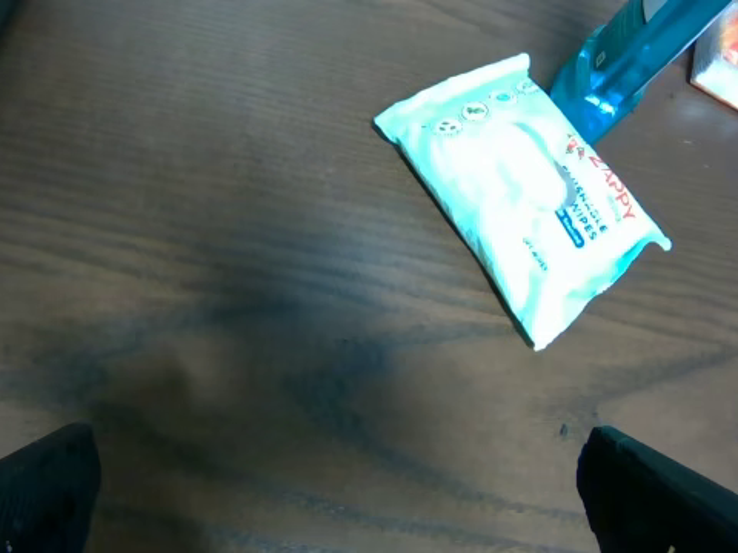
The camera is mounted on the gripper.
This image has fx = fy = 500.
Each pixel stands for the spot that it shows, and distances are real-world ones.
spatial distance the spot at (671, 188) to the spot at (383, 89): 170 mm
farther of the spot at (561, 238) and the spot at (383, 89): The spot at (383, 89)
spatial distance the spot at (125, 437) to the spot at (588, 355): 193 mm
deeper of the spot at (651, 472) and the spot at (588, 355): The spot at (588, 355)
the spot at (671, 188) distance to camera: 288 mm
the spot at (29, 407) camera depth: 159 mm
camera-to-spot at (125, 437) distance: 164 mm
range the spot at (651, 472) to the spot at (29, 407): 177 mm
